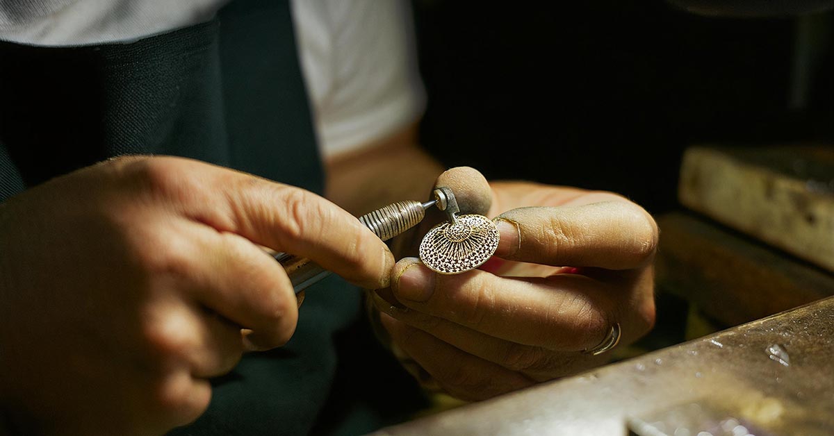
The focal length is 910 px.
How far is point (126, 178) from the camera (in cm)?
27.4
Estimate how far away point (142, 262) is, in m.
0.267
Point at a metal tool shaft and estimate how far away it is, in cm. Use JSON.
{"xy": [371, 220], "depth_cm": 30.9}
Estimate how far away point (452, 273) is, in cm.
31.5
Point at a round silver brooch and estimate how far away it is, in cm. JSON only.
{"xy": [459, 244], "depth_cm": 31.9}
